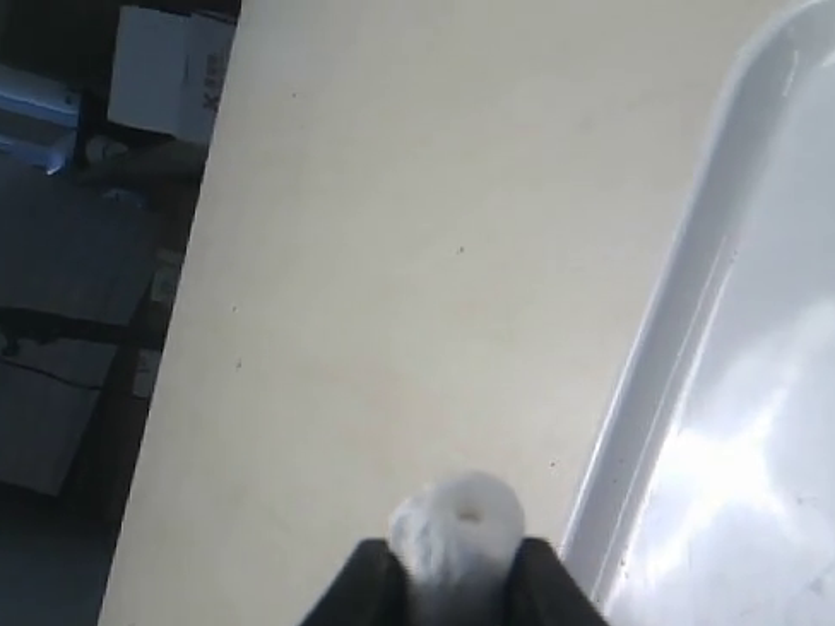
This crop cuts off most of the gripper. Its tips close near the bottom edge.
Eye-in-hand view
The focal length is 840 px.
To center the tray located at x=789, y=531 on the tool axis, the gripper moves 8.2cm to the right and 3.6cm down.
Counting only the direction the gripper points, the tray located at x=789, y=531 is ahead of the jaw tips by 7.8cm.
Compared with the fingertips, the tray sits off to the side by 8.2cm to the right.
